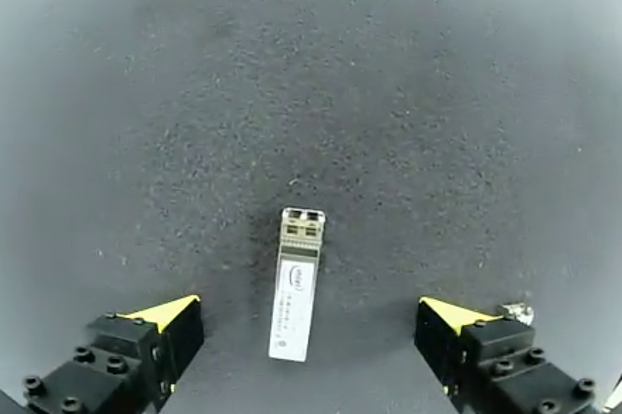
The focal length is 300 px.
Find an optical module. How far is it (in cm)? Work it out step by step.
Position in the image: (296, 283)
Edge pixels: (277, 283), (316, 286)
Apparent size = √((316 - 277)² + (286 - 283)²) = 39 px
True size ≈ 1.3 cm
Distance = focal length × true size / apparent size = 300 × 1.3 / 39 = 10.0 cm
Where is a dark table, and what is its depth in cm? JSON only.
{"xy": [266, 60], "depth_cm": 10.6}
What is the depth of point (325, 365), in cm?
9.9
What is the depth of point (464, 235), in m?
0.10
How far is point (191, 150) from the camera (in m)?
0.10
